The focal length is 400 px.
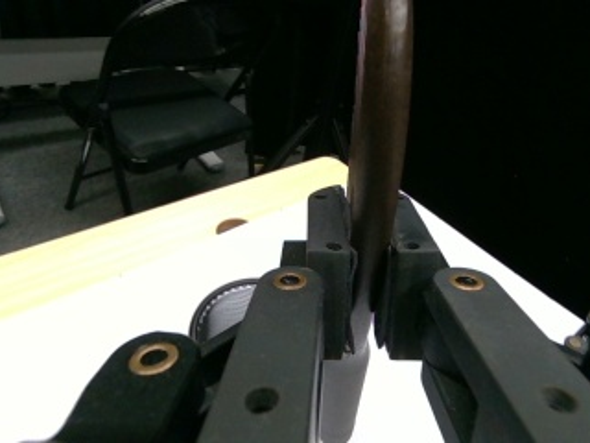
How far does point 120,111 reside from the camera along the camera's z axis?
3.447 ft

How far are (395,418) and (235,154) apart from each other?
1547 mm

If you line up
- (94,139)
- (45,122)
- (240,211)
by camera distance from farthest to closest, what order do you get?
(45,122), (94,139), (240,211)

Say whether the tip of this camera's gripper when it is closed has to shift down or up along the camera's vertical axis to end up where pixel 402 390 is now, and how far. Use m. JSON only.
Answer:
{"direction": "down", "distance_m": 0.146}

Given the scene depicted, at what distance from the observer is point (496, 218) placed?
3.714 ft

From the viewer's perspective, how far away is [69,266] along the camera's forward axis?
1.410 ft

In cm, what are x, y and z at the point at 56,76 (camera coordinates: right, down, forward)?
(-81.6, -49.8, 144.4)

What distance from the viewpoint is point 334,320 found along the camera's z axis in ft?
0.275

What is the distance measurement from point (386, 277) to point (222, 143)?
1.087 metres

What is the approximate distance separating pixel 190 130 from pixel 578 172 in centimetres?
96.7

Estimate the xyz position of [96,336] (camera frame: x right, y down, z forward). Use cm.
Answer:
(-16.8, 9.8, 35.5)

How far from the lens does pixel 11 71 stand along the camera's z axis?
1368 millimetres

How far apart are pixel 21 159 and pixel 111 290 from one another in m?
1.430

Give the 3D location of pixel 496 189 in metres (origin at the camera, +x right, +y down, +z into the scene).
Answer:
(0.580, -0.093, 1.099)

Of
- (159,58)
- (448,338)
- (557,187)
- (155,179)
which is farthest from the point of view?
(155,179)

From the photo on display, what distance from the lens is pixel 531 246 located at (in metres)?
1.069

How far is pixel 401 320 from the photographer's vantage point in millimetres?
85

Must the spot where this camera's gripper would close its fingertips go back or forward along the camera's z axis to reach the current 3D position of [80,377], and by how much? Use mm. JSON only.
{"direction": "forward", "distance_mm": 216}

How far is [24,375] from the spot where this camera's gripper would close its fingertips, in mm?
328

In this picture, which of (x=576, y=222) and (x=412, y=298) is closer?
(x=412, y=298)

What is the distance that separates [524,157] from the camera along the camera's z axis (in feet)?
3.291

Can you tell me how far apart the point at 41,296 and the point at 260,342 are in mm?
414

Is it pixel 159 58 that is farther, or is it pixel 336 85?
pixel 336 85

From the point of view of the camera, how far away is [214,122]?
3.595 feet

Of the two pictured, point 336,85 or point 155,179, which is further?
point 155,179

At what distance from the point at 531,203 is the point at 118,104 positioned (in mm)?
1124

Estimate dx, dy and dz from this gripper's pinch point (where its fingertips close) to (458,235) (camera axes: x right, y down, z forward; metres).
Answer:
(0.207, 0.012, 0.425)
